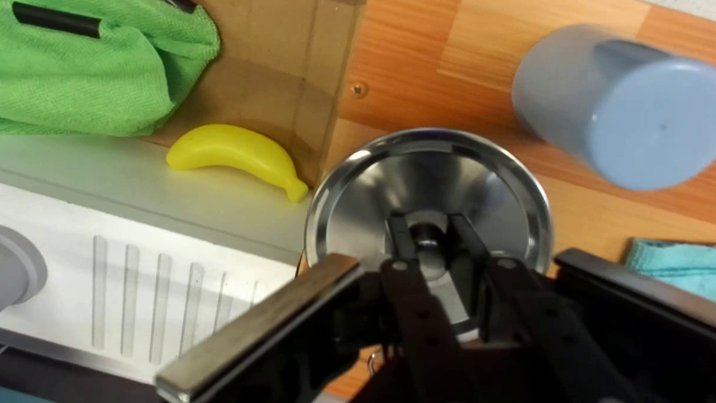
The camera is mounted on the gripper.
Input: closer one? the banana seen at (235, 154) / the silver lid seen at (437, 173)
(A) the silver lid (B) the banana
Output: A
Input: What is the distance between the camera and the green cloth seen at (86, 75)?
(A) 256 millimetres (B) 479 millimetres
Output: A
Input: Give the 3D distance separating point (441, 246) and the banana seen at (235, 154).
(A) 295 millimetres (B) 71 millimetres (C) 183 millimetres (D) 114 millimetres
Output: C
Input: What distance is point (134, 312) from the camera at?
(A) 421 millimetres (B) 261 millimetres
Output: B
